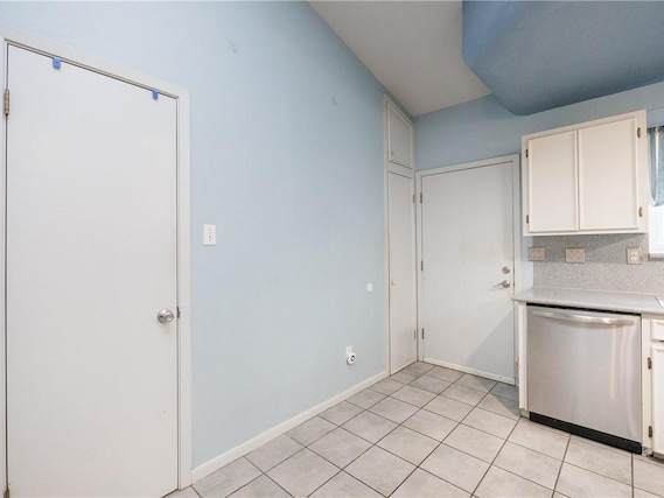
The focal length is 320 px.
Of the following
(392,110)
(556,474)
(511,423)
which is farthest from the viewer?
(392,110)

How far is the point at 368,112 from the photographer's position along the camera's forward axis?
2.98 metres

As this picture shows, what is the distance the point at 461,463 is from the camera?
5.97 feet

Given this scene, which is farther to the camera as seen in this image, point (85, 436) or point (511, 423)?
point (511, 423)

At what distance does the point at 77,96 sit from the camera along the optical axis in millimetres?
1451

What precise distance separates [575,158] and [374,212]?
5.24 ft

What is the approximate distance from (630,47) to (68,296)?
10.6 feet

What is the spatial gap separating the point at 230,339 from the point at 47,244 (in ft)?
3.23

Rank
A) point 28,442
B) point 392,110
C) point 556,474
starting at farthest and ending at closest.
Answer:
point 392,110 > point 556,474 > point 28,442

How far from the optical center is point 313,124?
248cm

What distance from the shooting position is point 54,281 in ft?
4.60

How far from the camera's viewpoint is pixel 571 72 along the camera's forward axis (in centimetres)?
210

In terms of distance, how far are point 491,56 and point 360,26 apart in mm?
1136

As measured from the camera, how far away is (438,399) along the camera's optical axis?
263 cm

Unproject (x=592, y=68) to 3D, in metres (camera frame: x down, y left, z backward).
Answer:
(-1.19, -1.71, -2.03)

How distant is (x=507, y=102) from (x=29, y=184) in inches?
121

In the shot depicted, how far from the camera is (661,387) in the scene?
68.4 inches

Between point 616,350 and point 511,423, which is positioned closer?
point 616,350

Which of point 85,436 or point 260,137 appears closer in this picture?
point 85,436

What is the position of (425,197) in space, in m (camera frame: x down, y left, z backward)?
(-0.56, -1.03, -3.46)

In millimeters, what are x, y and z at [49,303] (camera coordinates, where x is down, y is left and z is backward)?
(228, 1170, -1396)

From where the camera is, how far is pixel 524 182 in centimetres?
247

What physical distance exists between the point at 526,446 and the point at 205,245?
230cm
